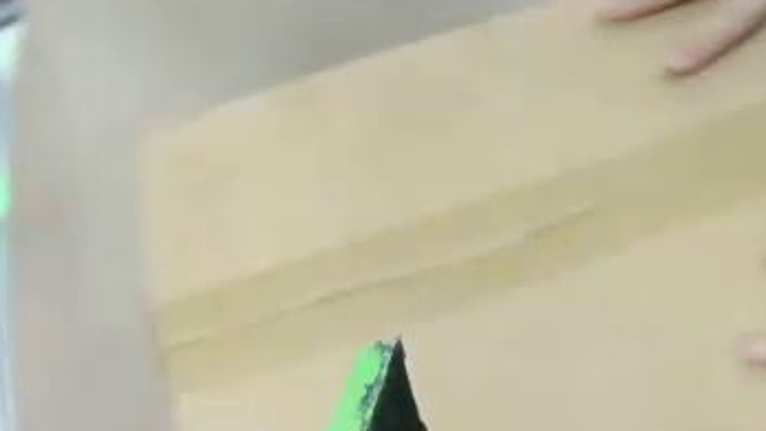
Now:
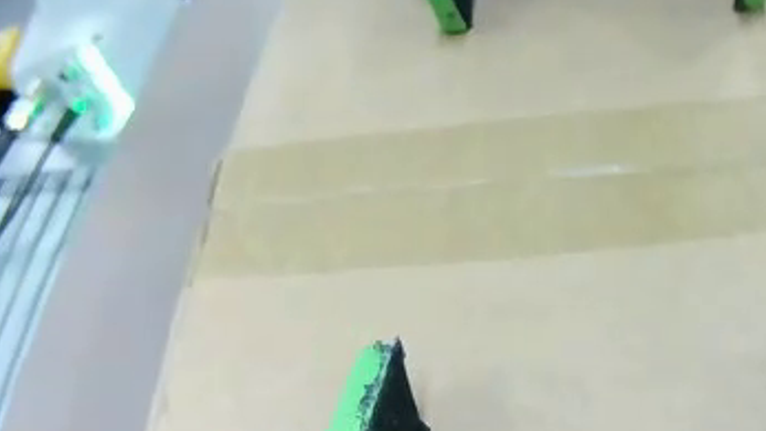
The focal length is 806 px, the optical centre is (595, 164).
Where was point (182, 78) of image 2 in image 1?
[37, 177]
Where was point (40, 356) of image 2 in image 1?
out of view
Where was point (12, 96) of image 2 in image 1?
out of view
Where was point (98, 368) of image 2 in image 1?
out of view
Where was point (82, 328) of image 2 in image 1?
[50, 408]
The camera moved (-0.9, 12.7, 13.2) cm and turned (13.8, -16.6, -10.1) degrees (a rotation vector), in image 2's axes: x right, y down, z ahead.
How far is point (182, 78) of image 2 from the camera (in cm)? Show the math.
Match in image 1: (37, 177)
Lens distortion: too large to triangulate
Depth ≈ 42.2 cm
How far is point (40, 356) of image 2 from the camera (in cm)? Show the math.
Match in image 1: out of view, so can't triangulate
Depth ≈ 30.0 cm
